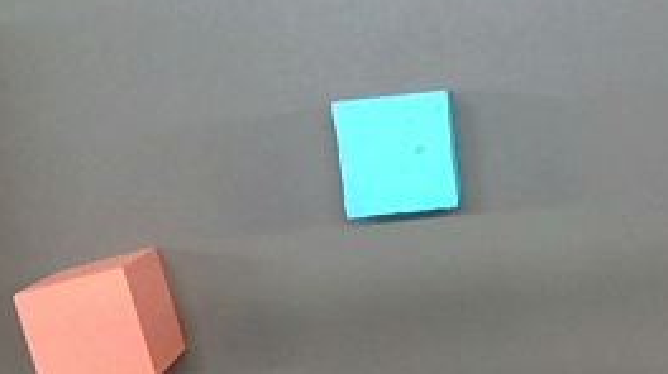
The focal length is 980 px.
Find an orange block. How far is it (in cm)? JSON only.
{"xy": [102, 329], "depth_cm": 50.3}
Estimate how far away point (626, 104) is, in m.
0.553
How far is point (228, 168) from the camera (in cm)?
55.4
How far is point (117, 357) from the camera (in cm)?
50.6
